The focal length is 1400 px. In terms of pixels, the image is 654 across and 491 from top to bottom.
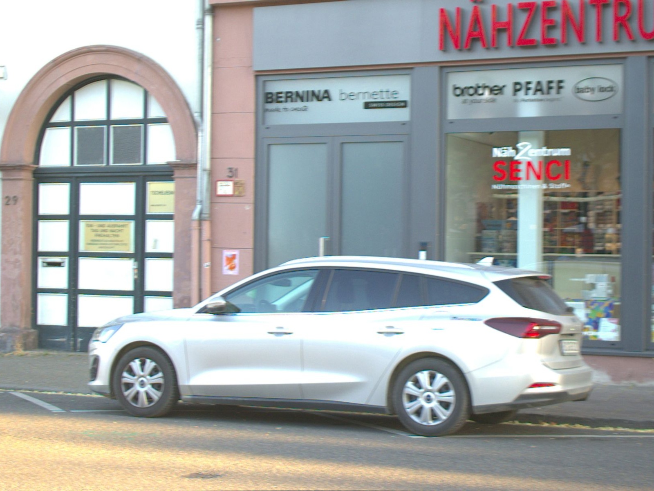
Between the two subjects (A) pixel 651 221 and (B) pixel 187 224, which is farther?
(B) pixel 187 224

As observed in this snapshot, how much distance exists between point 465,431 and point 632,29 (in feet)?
18.9

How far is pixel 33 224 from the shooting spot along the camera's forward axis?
1864 centimetres

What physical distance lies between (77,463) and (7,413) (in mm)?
3308

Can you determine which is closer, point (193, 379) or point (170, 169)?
point (193, 379)

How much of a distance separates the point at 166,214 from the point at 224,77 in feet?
6.45

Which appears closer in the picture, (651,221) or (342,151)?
(651,221)

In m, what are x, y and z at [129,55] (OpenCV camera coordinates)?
(-2.54, -2.42, 17.95)

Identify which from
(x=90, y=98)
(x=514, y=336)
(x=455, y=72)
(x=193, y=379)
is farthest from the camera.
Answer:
(x=90, y=98)

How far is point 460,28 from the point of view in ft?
52.2

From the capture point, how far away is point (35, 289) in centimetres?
1866

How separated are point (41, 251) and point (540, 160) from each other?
23.1ft

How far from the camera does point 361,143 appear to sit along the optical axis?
16631 mm

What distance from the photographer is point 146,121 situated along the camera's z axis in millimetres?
18136

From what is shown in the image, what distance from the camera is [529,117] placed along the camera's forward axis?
51.9 feet

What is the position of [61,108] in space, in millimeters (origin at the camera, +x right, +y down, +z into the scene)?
(-3542, -1815, 18622)

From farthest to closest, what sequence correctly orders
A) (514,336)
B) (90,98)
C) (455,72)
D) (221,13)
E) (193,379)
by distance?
(90,98)
(221,13)
(455,72)
(193,379)
(514,336)

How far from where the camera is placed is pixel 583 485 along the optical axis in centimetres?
896

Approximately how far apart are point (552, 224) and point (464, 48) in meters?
3.71

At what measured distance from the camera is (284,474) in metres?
9.19

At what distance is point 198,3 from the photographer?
57.7ft

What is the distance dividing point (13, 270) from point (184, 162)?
9.79 ft

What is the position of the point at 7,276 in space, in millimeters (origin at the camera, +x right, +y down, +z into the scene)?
(-4334, 419, 18893)
